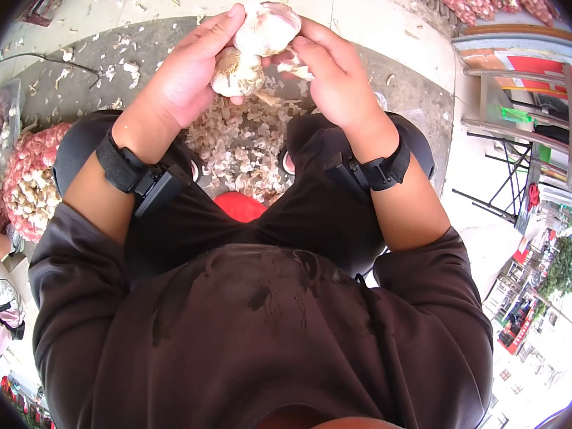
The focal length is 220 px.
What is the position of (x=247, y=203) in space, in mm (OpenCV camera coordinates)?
(-124, -35, 696)

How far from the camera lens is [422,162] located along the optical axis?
278mm

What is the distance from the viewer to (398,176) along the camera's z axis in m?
0.200

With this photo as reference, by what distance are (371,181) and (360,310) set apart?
138 mm

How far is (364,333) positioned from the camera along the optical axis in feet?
0.515

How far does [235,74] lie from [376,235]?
0.295 m

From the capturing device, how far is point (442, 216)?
246 millimetres

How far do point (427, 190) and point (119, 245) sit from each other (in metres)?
0.369

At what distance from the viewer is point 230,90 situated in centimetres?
17.5

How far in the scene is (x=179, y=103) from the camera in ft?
0.521

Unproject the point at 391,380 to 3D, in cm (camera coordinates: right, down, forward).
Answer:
(7.8, 12.4, 11.5)

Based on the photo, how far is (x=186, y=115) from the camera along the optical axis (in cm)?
17.9

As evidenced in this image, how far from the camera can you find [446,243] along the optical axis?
0.244 meters

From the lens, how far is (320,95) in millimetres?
169

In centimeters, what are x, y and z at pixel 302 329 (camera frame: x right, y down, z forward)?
(1.2, 8.6, 14.8)

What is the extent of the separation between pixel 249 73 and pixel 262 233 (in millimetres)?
278
